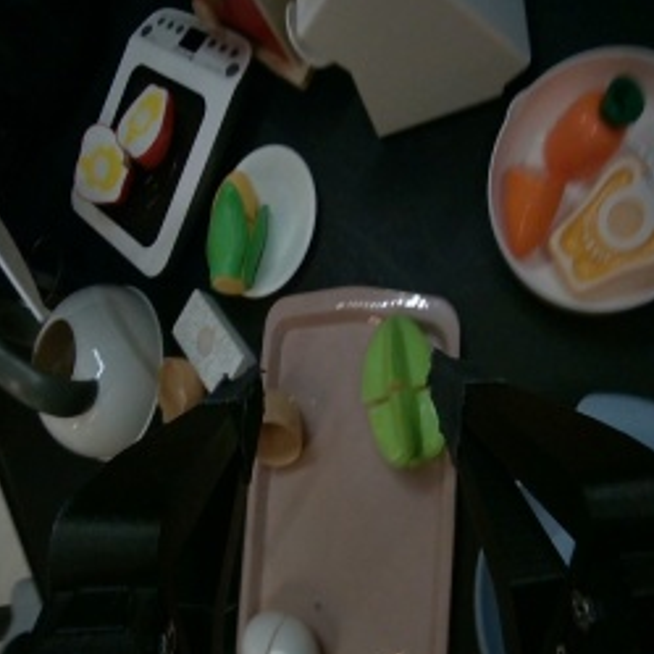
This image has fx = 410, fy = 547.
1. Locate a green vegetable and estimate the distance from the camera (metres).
x=403, y=392, 0.229 m
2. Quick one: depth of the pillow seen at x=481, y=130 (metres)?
I don't see the pillow anywhere in the frame.
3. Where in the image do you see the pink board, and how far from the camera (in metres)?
x=345, y=495, 0.274 m
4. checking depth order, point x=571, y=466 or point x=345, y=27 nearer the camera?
Looks like point x=571, y=466.
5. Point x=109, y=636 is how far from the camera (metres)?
The camera is 0.066 m from point x=109, y=636.
